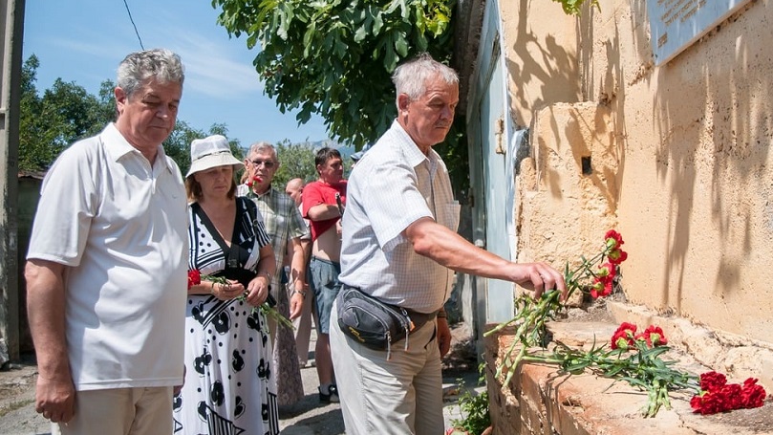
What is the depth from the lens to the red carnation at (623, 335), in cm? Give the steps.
Opposite edges: (623, 322), (623, 348)
Physical size parallel to the image plane ≈ 9.2 cm
Apparent size = 348 - 322 = 26 px
Focal length ≈ 760 px
Depth = focal length × physical size / apparent size = 760 × 9.2 / 26 = 268.9 cm
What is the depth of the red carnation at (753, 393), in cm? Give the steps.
Opposite edges: (750, 377), (750, 408)
Physical size parallel to the image plane ≈ 8.1 cm
Apparent size = 408 - 377 = 31 px
Depth = focal length × physical size / apparent size = 760 × 8.1 / 31 = 198.6 cm
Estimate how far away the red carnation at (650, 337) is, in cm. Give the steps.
Opposite edges: (636, 339), (667, 339)
Physical size parallel to the image plane ≈ 10.8 cm
Apparent size = 667 - 636 = 31 px
Depth = focal length × physical size / apparent size = 760 × 10.8 / 31 = 264.8 cm
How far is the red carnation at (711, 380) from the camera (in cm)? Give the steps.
Opposite edges: (699, 380), (727, 380)
Physical size parallel to the image plane ≈ 7.5 cm
Apparent size = 727 - 699 = 28 px
Depth = focal length × physical size / apparent size = 760 × 7.5 / 28 = 203.6 cm
